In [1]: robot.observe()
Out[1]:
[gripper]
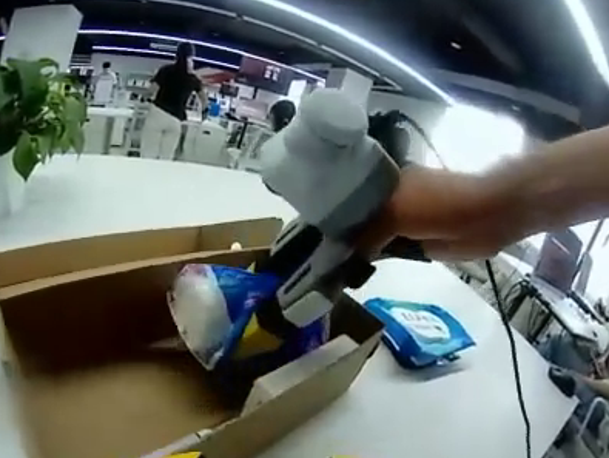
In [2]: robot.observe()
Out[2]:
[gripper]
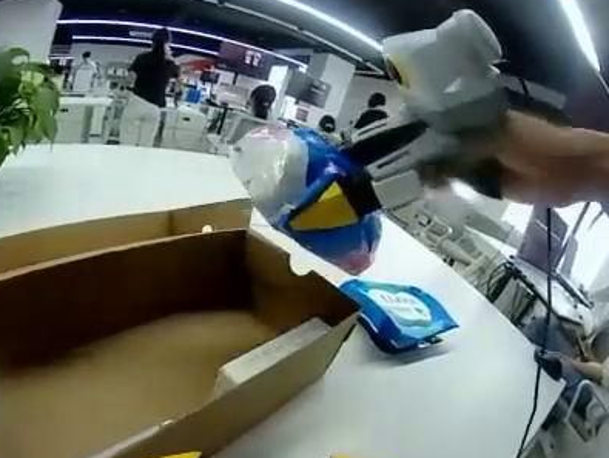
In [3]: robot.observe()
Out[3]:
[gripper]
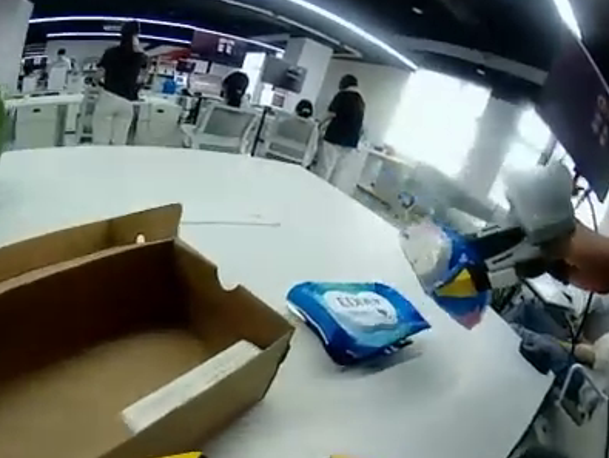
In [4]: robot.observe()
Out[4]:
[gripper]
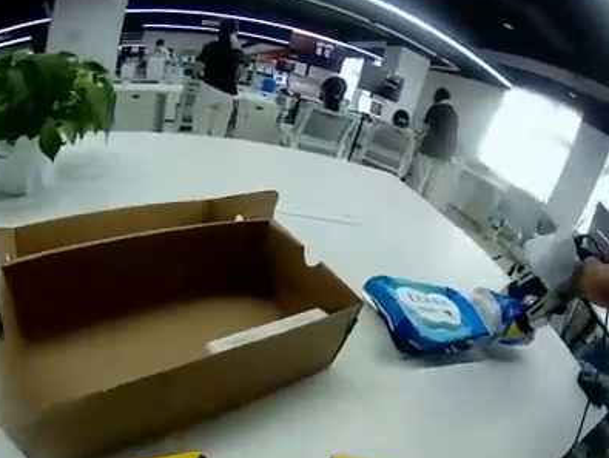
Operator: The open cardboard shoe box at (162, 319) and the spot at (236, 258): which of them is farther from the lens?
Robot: That would be the spot at (236, 258).
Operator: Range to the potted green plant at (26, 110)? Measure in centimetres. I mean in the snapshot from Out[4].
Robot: Close to 36.9 centimetres.
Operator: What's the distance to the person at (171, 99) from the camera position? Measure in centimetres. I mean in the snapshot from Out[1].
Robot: The person at (171, 99) sits about 243.8 centimetres away.
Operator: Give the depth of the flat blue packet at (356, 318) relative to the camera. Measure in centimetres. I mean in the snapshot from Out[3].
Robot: Its depth is about 36.3 centimetres.
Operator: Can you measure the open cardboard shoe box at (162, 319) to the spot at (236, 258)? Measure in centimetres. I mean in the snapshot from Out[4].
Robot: Close to 10.7 centimetres.
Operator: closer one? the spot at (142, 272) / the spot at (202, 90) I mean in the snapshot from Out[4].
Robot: The spot at (142, 272), by the look of it.
